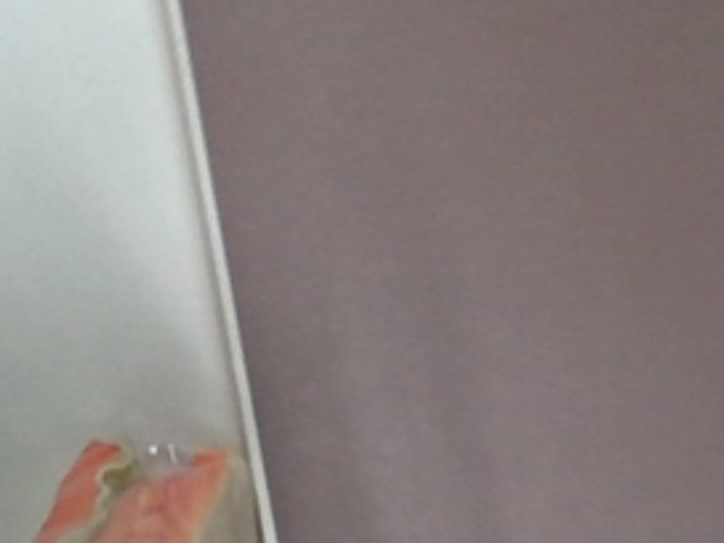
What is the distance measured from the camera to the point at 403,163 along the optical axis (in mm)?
315

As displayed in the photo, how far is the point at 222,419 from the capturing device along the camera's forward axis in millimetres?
296

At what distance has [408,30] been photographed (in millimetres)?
321

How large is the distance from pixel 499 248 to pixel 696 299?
2.50 inches

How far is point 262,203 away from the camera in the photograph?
0.309 m

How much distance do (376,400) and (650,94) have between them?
0.417ft

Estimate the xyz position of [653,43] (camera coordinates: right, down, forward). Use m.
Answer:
(0.090, -0.069, 0.329)

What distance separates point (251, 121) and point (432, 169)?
0.056 meters

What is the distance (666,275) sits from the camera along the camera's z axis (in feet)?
1.049

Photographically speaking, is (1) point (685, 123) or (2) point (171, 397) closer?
(2) point (171, 397)

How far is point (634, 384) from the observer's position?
12.36 inches

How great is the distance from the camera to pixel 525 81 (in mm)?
323

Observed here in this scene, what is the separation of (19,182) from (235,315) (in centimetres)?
7.3

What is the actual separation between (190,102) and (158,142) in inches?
0.59

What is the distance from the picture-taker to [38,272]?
11.65 inches

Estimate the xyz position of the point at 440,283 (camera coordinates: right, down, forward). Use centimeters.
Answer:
(2.3, 0.4, 31.1)

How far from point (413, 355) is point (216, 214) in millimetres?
72

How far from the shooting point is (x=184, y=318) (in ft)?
0.980

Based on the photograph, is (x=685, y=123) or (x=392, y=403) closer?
(x=392, y=403)

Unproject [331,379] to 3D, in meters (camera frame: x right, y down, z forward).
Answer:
(-0.009, 0.032, 0.303)
